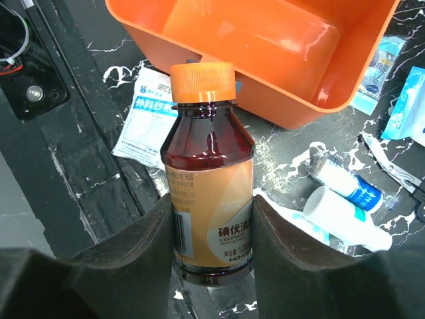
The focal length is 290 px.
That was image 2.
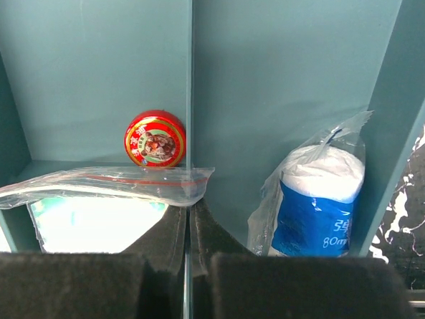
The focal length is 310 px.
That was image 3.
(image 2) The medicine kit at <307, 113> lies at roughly 23.7 centimetres from the camera.
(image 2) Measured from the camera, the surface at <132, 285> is 6.2 centimetres away.
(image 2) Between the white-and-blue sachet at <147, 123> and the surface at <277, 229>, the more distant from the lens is the white-and-blue sachet at <147, 123>.
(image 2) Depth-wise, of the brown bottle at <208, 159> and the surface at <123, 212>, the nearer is the brown bottle at <208, 159>.
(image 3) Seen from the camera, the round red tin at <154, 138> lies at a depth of 12.3 centimetres.
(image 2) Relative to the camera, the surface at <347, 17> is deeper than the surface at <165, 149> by 20.0 centimetres.
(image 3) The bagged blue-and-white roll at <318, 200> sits 12.5 centimetres from the camera.
